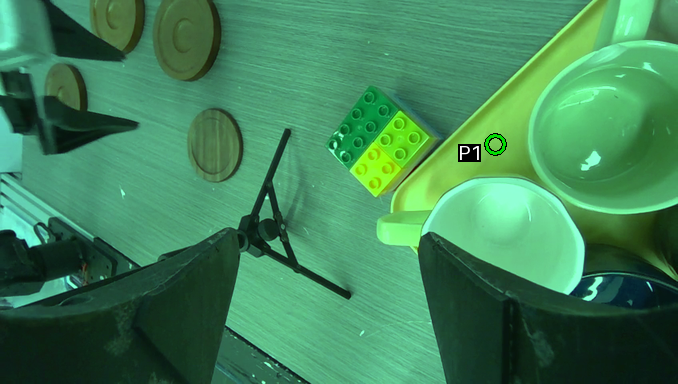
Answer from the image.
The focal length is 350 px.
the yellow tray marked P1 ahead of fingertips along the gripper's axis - 13cm
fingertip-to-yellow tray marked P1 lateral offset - 14cm right
